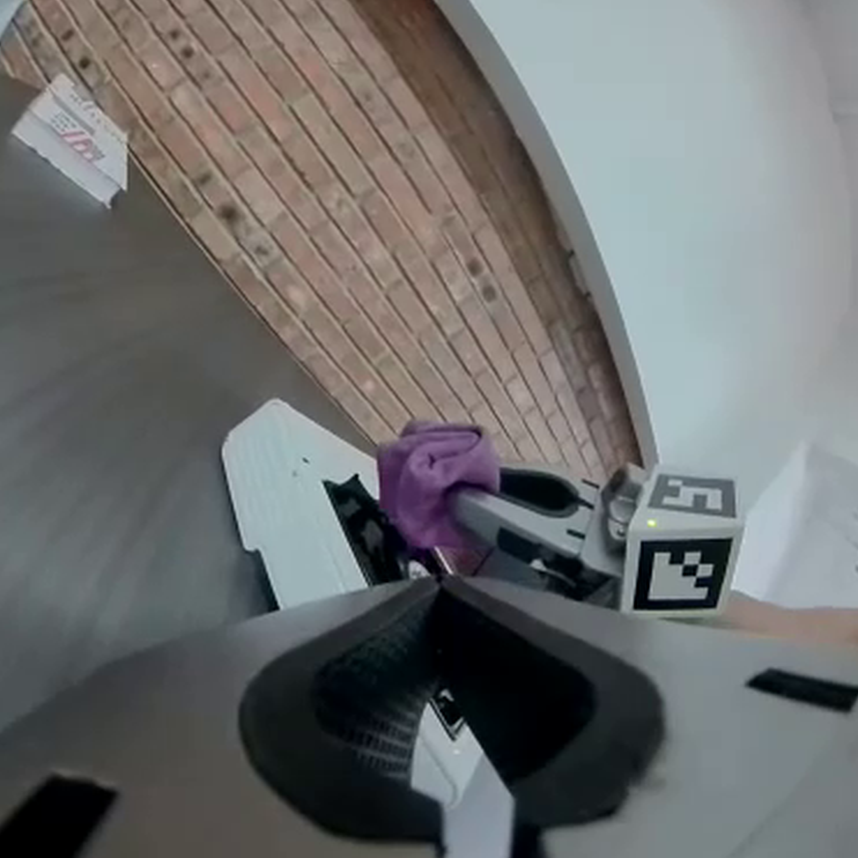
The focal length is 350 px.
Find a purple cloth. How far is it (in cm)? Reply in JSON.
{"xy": [433, 459], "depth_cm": 23.7}
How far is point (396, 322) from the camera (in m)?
0.762
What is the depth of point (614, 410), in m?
1.062
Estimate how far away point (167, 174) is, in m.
0.508
